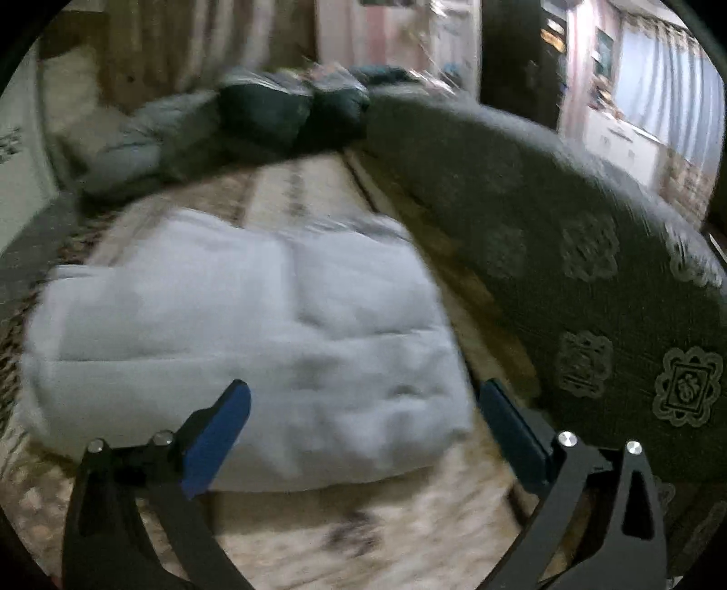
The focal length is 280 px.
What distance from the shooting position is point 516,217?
0.971 feet

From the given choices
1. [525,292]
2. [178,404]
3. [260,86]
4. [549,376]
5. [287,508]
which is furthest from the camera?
[260,86]

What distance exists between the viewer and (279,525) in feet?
0.585

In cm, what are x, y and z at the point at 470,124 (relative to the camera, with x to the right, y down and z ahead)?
(18.3, -28.9, 37.7)

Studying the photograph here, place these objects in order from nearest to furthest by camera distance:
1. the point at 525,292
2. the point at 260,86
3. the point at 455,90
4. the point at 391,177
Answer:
the point at 525,292, the point at 391,177, the point at 260,86, the point at 455,90

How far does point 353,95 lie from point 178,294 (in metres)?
0.970

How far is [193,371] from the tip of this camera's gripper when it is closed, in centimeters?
13.9

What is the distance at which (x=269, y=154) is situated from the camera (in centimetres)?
85.3

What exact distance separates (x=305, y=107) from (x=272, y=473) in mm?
1045

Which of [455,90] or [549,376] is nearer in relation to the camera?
[549,376]

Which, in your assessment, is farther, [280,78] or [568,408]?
[280,78]

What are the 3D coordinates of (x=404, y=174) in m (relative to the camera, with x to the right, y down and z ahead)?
(0.097, -0.282, 0.594)

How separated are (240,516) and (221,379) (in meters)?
0.148

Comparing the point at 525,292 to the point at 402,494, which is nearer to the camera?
the point at 402,494

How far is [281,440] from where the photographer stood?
6.90 inches

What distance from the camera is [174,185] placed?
2.885ft

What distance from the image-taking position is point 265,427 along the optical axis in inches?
6.91

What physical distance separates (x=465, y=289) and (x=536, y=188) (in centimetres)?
17.2

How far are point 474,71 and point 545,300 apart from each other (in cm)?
234.9

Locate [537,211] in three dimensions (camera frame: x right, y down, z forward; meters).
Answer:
(0.203, -0.097, 0.263)

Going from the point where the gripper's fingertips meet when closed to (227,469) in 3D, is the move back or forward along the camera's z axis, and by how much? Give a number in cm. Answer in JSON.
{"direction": "forward", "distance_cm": 3.3}

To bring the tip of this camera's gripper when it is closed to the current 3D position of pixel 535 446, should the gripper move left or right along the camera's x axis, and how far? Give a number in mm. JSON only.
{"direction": "right", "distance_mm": 53}

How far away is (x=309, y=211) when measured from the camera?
597mm

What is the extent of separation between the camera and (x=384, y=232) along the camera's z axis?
12.93 inches

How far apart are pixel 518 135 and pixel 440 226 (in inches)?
8.33

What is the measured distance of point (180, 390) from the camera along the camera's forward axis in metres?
0.166

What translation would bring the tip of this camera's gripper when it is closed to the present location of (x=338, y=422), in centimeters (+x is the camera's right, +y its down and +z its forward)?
(-1.8, 5.7, 6.0)
